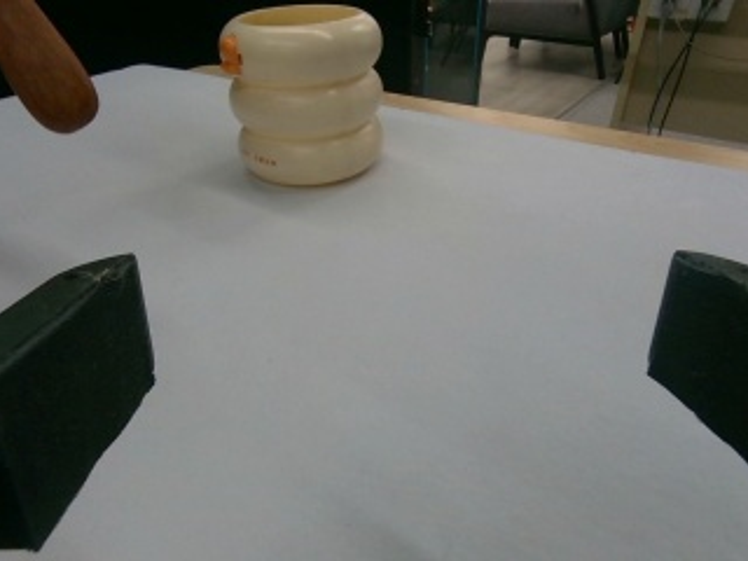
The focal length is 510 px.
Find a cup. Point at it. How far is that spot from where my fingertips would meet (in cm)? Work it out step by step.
Where the fingertips would meet: pixel (404, 309), depth ≈ 11.2 cm
Cup: pixel (302, 94), depth ≈ 30.5 cm
Forward = object depth - fingertip depth = 30.5 - 11.2 = 19.3 cm
Right of the fingertips ≈ -4.6 cm
Down from the fingertips ≈ -11.8 cm
Distance = sqrt(forward^2 + right^2 + down^2) = sqrt(19.3^2 + (-4.6)^2 + (-11.8)^2) = 23.1 cm
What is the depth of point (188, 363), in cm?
21.1
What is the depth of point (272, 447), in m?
0.18
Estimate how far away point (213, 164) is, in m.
0.38
